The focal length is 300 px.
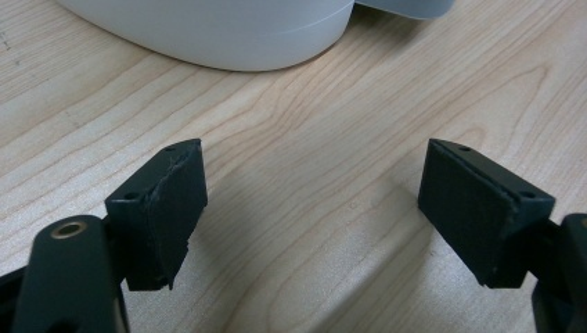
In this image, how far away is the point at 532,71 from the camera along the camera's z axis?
0.13 meters

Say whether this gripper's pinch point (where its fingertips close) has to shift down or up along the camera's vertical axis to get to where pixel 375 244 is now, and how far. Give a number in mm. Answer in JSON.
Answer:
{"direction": "down", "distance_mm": 31}

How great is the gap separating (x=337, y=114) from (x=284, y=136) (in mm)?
24

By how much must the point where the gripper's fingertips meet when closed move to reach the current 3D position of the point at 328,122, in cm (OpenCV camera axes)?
(0.9, -1.3, 1.3)

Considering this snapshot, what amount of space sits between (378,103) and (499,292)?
78mm

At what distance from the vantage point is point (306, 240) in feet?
0.33

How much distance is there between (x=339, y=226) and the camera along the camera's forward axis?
0.10m

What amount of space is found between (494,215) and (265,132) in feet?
0.26

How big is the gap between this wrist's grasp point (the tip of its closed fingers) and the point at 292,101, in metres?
0.03

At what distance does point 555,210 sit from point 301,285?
0.309 ft

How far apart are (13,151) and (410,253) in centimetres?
14.8

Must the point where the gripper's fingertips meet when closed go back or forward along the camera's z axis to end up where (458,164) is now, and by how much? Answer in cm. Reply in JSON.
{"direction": "back", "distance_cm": 3.0}

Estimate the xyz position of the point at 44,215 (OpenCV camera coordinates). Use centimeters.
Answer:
(-8.5, 1.7, 10.2)

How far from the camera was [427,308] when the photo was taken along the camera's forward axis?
0.09 m

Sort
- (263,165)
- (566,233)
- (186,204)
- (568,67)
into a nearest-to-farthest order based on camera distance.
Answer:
(566,233) → (186,204) → (263,165) → (568,67)

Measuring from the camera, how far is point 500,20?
0.15 metres

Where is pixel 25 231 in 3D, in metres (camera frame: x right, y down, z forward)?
(-0.090, 0.021, 0.100)

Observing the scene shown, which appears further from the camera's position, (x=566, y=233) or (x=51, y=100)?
(x=51, y=100)

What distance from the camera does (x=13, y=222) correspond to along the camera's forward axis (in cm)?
10.1

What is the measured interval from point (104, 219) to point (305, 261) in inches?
2.31

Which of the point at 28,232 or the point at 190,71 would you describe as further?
the point at 190,71

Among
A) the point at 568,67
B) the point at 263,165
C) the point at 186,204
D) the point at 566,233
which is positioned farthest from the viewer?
the point at 568,67

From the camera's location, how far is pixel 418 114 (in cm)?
12.3

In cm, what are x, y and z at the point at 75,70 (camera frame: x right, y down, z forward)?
(-9.5, -4.2, 12.9)

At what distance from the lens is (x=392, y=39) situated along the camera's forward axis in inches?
5.54

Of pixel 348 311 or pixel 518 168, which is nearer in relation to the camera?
pixel 348 311

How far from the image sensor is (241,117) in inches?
4.75
